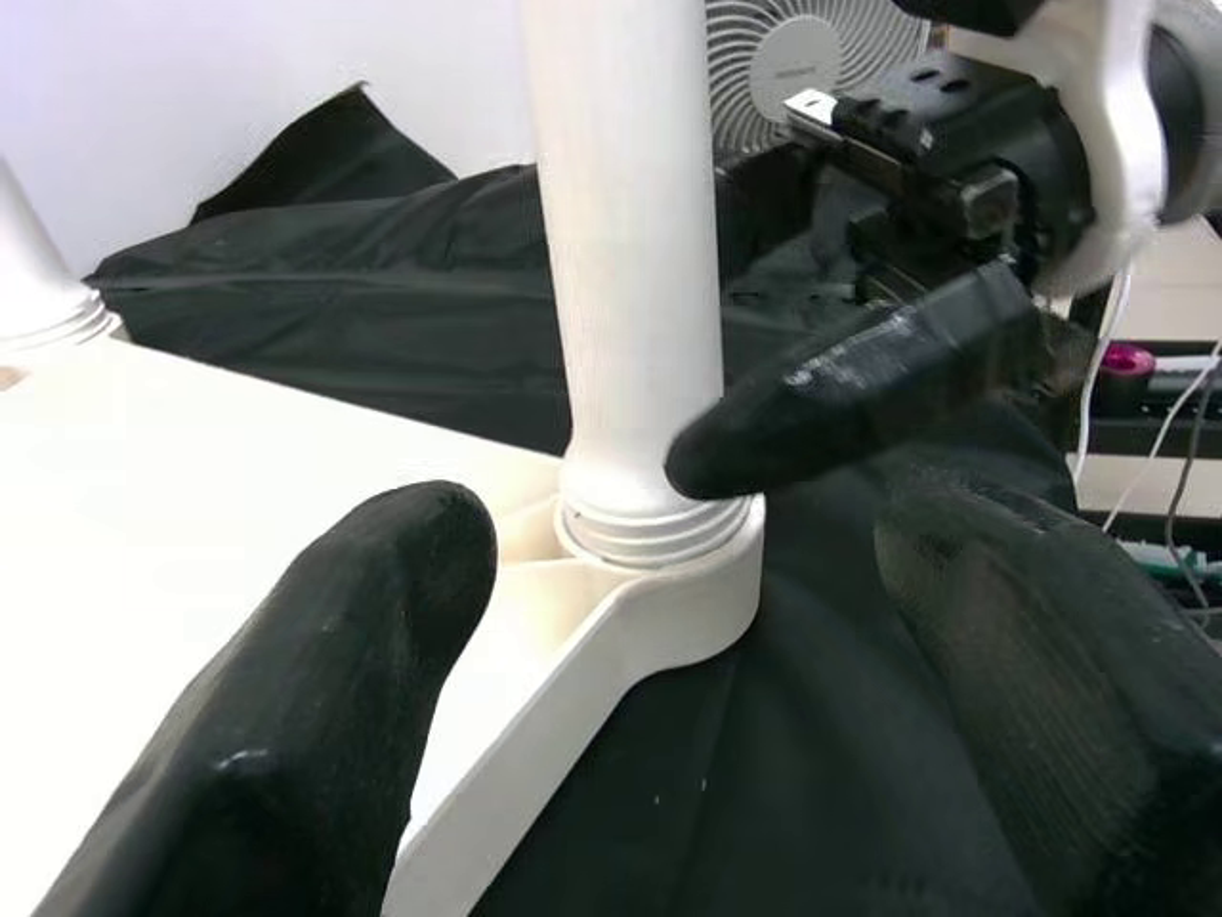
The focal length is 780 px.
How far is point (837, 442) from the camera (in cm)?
13.6
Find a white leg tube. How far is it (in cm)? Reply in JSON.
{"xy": [617, 65], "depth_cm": 15.9}
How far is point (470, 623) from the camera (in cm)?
9.6
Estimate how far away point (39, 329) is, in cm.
36.6
